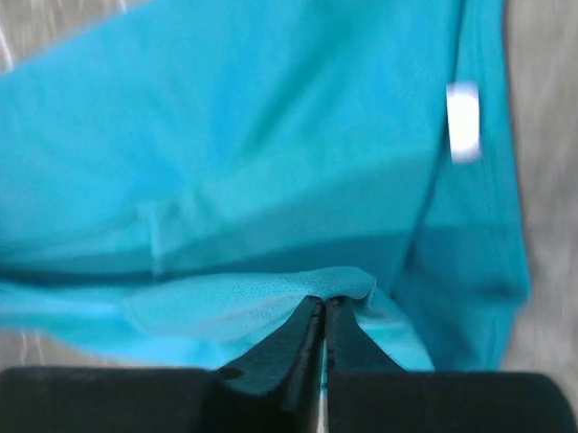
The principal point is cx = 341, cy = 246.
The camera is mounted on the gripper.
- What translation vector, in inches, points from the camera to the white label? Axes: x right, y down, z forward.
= (2.0, -2.6, 6.9)
